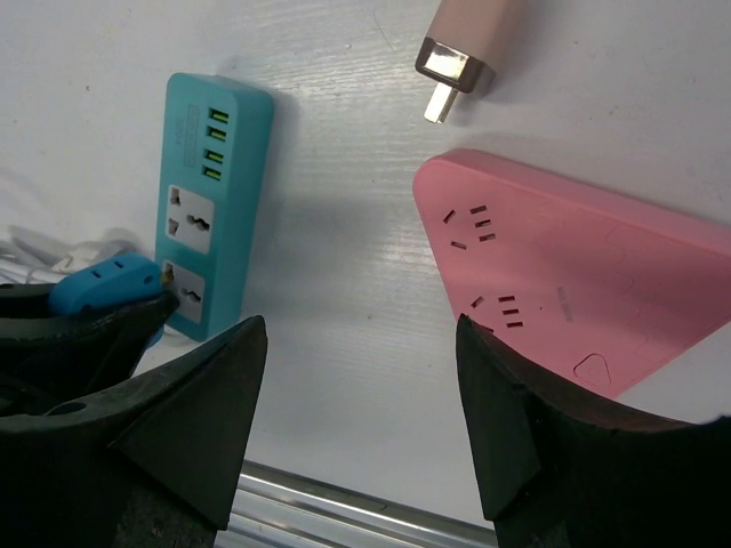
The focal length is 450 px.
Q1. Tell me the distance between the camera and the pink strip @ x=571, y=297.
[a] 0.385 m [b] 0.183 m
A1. [b]

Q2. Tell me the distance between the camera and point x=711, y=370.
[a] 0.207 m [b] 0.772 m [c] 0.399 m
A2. [a]

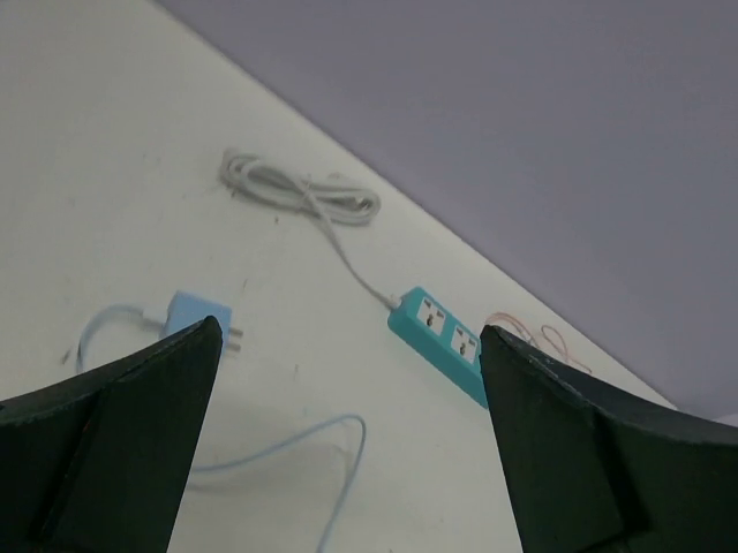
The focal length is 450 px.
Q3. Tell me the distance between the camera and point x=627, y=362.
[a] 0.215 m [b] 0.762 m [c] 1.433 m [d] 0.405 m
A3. [b]

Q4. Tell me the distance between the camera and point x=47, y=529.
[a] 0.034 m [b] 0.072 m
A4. [b]

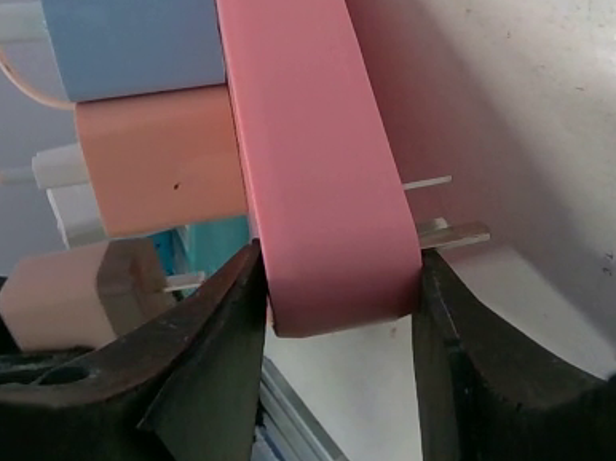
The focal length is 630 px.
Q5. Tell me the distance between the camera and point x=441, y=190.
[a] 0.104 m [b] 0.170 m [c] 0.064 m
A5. [b]

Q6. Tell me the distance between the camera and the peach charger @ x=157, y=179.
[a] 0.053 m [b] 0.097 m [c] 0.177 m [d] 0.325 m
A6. [c]

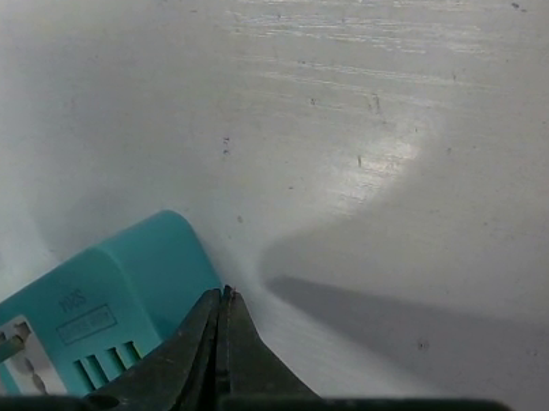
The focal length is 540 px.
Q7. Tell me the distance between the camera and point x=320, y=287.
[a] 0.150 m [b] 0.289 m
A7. [a]

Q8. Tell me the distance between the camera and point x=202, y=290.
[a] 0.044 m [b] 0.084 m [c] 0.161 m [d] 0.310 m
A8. [c]

